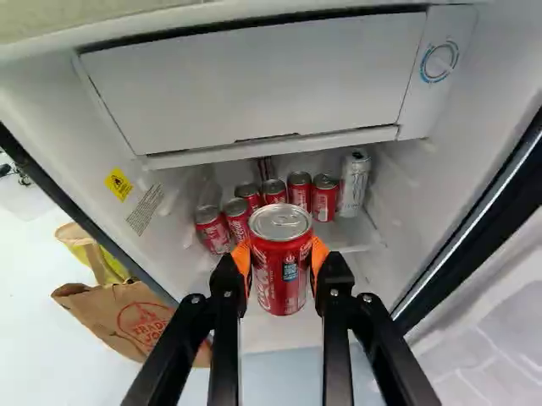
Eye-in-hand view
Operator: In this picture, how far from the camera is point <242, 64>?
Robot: Along the camera's viewing axis, point <242, 64> is 19.1 centimeters out.
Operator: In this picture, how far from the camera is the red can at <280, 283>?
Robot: Along the camera's viewing axis, the red can at <280, 283> is 17.9 centimeters out.
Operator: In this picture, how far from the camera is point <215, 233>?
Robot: Along the camera's viewing axis, point <215, 233> is 40.0 centimeters out.
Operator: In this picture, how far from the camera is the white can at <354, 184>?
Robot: Along the camera's viewing axis, the white can at <354, 184> is 42.2 centimeters out.
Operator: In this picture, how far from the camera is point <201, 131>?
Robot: Along the camera's viewing axis, point <201, 131> is 23.0 centimeters out.
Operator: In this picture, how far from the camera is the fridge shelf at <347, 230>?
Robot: Along the camera's viewing axis, the fridge shelf at <347, 230> is 47.7 centimeters out.
